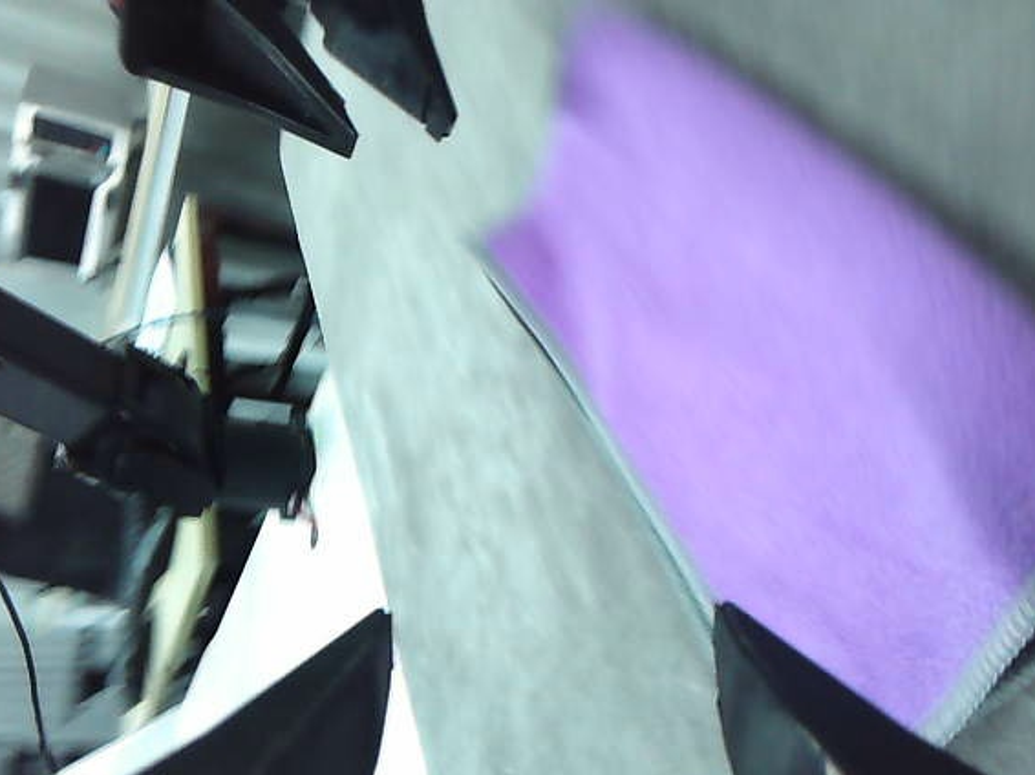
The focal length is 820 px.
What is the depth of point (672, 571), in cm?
25.0
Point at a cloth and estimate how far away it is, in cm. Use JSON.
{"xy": [873, 456], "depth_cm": 19.0}
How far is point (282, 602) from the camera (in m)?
0.601
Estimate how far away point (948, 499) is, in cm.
17.1
